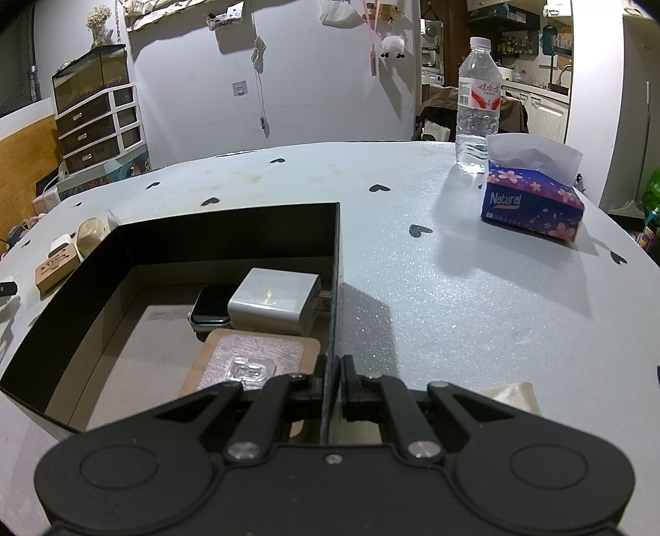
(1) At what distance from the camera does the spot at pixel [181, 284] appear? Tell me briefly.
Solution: The spot at pixel [181, 284] appears at a camera distance of 24.9 cm.
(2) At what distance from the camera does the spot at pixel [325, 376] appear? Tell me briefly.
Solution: The spot at pixel [325, 376] appears at a camera distance of 10.0 cm.
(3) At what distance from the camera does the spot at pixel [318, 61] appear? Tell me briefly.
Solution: The spot at pixel [318, 61] appears at a camera distance of 89.1 cm.
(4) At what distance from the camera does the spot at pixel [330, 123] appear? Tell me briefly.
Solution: The spot at pixel [330, 123] appears at a camera distance of 105.0 cm.
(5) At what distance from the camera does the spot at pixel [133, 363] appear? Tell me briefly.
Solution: The spot at pixel [133, 363] appears at a camera distance of 18.5 cm.
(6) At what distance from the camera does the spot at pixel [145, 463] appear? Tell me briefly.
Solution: The spot at pixel [145, 463] appears at a camera distance of 4.4 cm.
